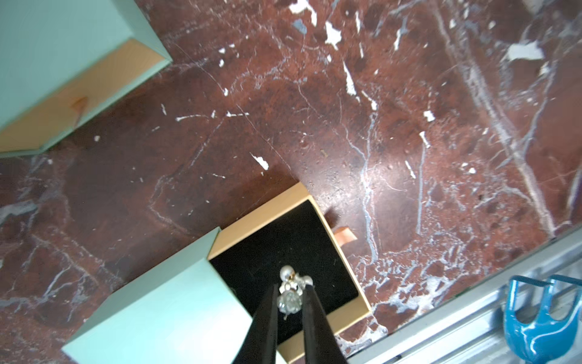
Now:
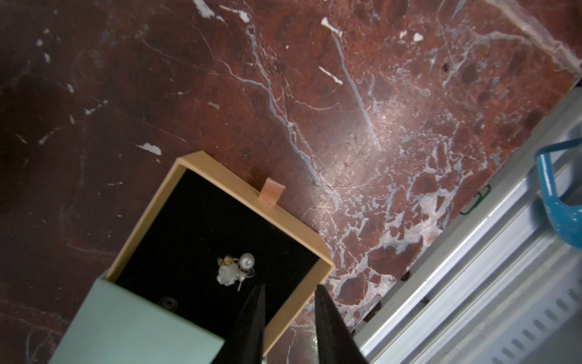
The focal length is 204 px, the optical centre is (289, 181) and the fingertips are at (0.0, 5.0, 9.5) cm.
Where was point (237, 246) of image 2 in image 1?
[301, 266]
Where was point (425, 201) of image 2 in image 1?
[431, 281]
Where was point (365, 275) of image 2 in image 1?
[367, 321]
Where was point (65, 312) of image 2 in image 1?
[111, 262]
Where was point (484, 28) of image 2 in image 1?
[511, 183]
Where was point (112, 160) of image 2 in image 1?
[227, 157]
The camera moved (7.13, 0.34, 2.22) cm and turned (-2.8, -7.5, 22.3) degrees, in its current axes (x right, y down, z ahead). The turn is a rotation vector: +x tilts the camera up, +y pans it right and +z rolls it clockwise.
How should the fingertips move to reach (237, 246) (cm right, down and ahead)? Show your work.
In image 1: (301, 266)
Lens distortion: small
Corrected for the turn = (301, 266) rotated by (2.8, 7.5, -22.3) degrees = (357, 241)
Shift in x = 357 - 237 = 120 px
Pixels from centre = 357 - 289 = 68 px
Depth = (focal length × move right - pixels from centre × move ahead) / shift = (204 × 7.13 - 68 × 2.22) / 120 = (1454.52 - 150.96) / 120 = 1303.56 / 120 = 10.9 cm
Right of the camera ≈ -2.8 cm
Down from the camera ≈ 3.2 cm
From the fingertips = (right, down, depth) - fingertips = (-2.8, 3.2, 10.9) - (0.0, 5.0, 9.5) = (-2.8, -1.8, 1.4) cm
Would the fingertips close on that exact spot? no
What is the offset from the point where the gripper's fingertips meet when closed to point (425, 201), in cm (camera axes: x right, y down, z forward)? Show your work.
In image 1: (431, 281)
Lens distortion: small
Corrected for the turn = (431, 281) rotated by (2.8, 7.5, -22.3) degrees = (501, 208)
Shift in x = 501 - 425 = 76 px
Pixels from centre = 501 - 289 = 212 px
Depth = (focal length × move right - pixels from centre × move ahead) / shift = (204 × 7.13 - 212 × 2.22) / 76 = (1454.52 - 470.64) / 76 = 983.88 / 76 = 12.9 cm
Right of the camera = (x - centre x) × depth / focal length = (425 - 289) × 12.9 / 204 = 8.6 cm
Down from the camera = (y - centre y) × depth / focal length = (201 - 181) × 12.9 / 204 = 1.3 cm
From the fingertips = (right, down, depth) - fingertips = (8.6, 1.3, 12.9) - (0.0, 5.0, 9.5) = (8.6, -3.7, 3.4) cm
Would the fingertips close on that exact spot? no
